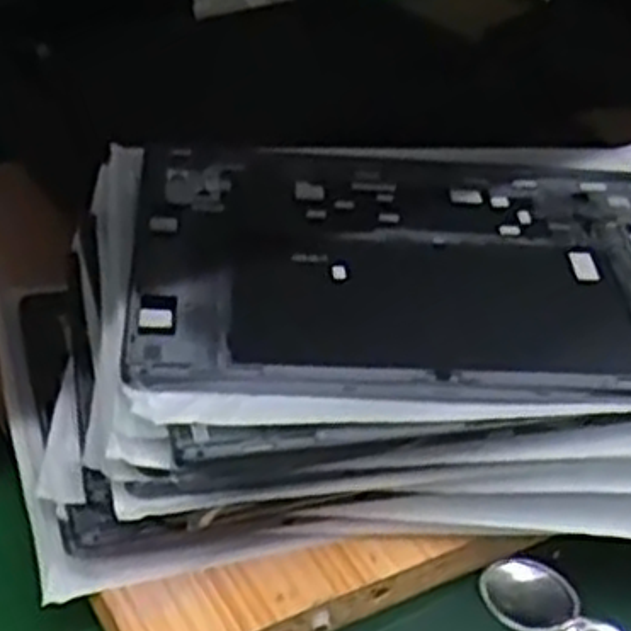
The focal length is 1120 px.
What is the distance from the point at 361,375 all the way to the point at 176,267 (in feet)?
0.33

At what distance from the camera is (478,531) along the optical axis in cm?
48.1

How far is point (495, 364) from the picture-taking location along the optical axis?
46.0 cm

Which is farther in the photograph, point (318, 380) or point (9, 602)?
point (9, 602)

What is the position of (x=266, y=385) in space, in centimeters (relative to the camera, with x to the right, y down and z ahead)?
(-1.9, 2.7, 43.8)

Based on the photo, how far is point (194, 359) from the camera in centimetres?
44.5

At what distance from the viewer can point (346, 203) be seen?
1.800ft

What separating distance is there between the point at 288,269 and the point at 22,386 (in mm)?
138

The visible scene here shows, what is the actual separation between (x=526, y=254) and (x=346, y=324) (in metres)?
0.11

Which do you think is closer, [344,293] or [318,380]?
[318,380]

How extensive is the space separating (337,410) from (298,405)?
0.02m

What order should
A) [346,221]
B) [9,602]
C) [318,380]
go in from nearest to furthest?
[318,380] < [9,602] < [346,221]

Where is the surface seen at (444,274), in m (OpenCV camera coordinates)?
(0.059, -0.018, 0.507)

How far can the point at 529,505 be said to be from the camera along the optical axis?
0.47m

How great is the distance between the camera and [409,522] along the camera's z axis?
47.4cm

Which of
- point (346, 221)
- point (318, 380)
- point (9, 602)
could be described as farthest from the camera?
point (346, 221)

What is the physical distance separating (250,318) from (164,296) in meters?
0.04

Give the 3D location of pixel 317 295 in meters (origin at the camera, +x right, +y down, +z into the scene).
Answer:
(0.001, -0.009, 0.489)

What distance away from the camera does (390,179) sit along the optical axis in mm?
567

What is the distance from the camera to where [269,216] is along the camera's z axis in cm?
53.2

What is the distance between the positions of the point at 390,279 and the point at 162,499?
14.4cm

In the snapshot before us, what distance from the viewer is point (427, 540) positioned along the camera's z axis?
1.591ft

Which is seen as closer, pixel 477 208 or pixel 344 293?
pixel 344 293
